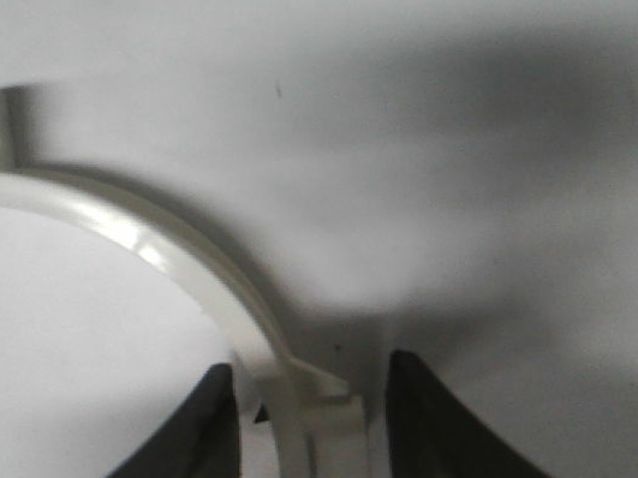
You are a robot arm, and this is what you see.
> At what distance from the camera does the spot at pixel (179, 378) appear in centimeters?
About 12.8 cm
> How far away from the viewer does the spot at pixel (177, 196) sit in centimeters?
About 12.2 cm
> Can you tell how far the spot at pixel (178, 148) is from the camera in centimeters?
About 12.1 cm
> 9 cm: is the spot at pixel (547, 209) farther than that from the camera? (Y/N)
Y
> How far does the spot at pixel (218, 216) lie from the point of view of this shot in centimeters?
About 12.3 cm
